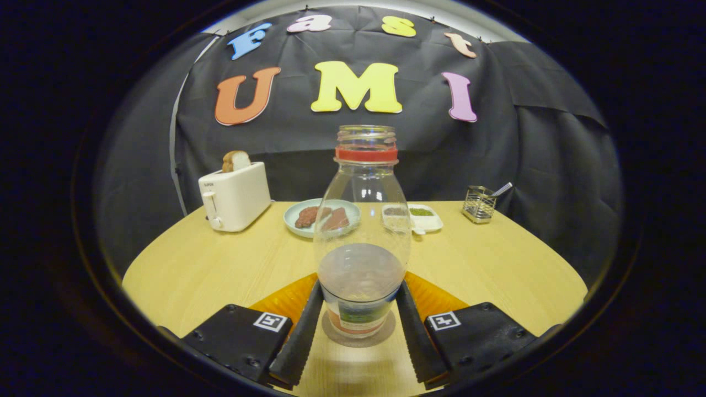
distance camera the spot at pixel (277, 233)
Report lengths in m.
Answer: 0.389 m.
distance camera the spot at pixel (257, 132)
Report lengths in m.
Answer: 0.579 m.
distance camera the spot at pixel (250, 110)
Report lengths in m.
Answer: 0.544 m.
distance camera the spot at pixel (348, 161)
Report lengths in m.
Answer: 0.086 m.
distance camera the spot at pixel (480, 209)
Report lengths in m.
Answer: 0.484 m.
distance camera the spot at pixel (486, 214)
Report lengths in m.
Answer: 0.479 m.
